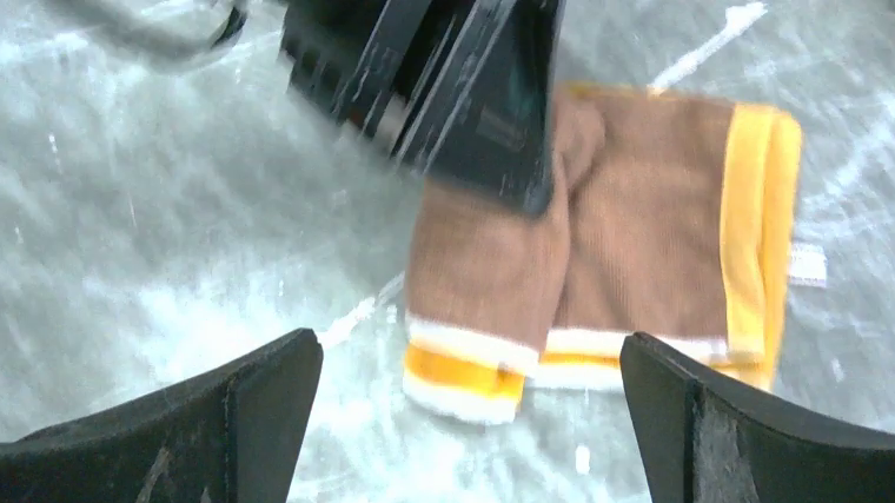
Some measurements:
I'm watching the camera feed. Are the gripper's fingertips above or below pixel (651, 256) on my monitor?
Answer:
Below
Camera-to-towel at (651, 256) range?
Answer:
0.220 meters
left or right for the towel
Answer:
Right
